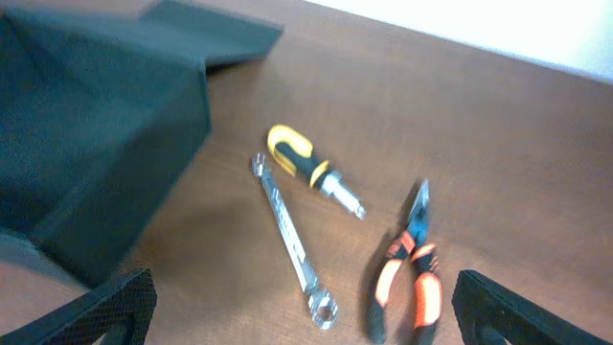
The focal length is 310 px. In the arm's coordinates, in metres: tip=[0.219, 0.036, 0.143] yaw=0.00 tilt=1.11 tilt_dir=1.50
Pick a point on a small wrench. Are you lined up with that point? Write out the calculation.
Small wrench: pixel (322, 303)
Going straight down, the gripper lands: below the picture
Error right in the picture ≈ 0.035 m
Error up in the picture ≈ 0.038 m
Picture right, in the arm's axes = (cos(yaw), sin(yaw)) = (cos(0.00), sin(0.00)) = (1.000, 0.000)
Picture up, in the arm's axes = (-sin(yaw), cos(yaw)) = (0.000, 1.000)
Move = error right × picture right + error up × picture up = 0.035 × (1.000, 0.000) + 0.038 × (0.000, 1.000) = (0.035, 0.038) m
Goal = tip + move = (0.219, 0.036) + (0.035, 0.038) = (0.254, 0.074) m
Length of the move = √(0.035² + 0.038²) = 0.052 m
Lined up (within 0.02 m)? 0.052 ≥ 0.02, so no
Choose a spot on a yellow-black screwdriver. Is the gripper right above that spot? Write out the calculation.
Yellow-black screwdriver: pixel (290, 147)
Going straight down, the gripper lands: below the picture
Error right in the picture ≈ 0.003 m
Error up in the picture ≈ 0.170 m
Picture right, in the arm's axes = (cos(yaw), sin(yaw)) = (cos(0.00), sin(0.00)) = (1.000, 0.000)
Picture up, in the arm's axes = (-sin(yaw), cos(yaw)) = (0.000, 1.000)
Move = error right × picture right + error up × picture up = 0.003 × (1.000, 0.000) + 0.170 × (0.000, 1.000) = (0.003, 0.170) m
Goal = tip + move = (0.219, 0.036) + (0.003, 0.170) = (0.222, 0.206) m
Length of the move = √(0.003² + 0.170²) = 0.170 m
Lined up (within 0.02 m)? 0.170 ≥ 0.02, so no
